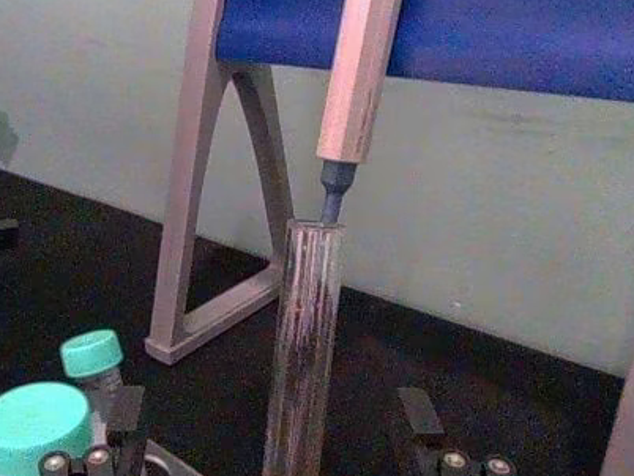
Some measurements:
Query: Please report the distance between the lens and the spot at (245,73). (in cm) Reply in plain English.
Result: The spot at (245,73) lies at roughly 41.4 centimeters from the camera.
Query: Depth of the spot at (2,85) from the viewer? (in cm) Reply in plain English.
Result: The estimated depth of the spot at (2,85) from the camera is 74.4 centimeters.
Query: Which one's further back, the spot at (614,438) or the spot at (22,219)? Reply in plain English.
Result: Out of the spot at (614,438) and the spot at (22,219), the one further from the camera is the spot at (22,219).
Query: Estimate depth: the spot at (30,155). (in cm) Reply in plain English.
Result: The spot at (30,155) is at a depth of 75.9 centimeters.
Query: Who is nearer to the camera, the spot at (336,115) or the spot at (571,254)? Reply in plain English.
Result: Looking at the spot at (336,115) and the spot at (571,254), what sits nearer the lens is the spot at (336,115).
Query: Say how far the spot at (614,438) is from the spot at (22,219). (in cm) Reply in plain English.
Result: Measured in 3D, the distance from the spot at (614,438) to the spot at (22,219) is 58.0 centimeters.
